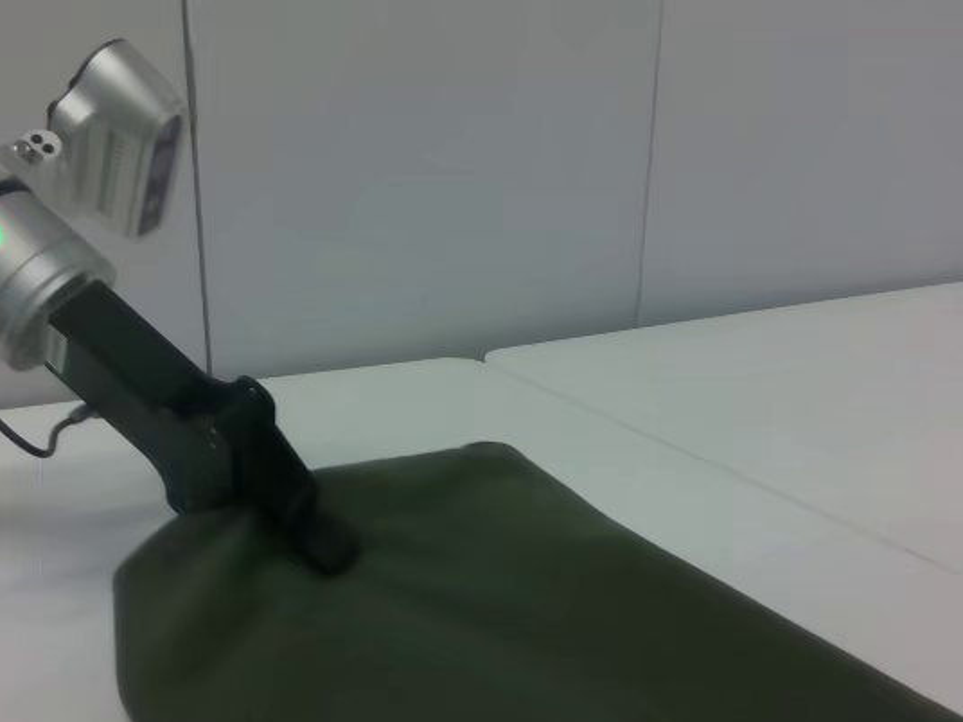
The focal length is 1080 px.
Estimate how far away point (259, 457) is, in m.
0.456
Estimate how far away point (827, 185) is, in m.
1.004
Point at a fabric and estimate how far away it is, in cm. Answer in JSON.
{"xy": [521, 686], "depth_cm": 38.9}
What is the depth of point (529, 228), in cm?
88.3
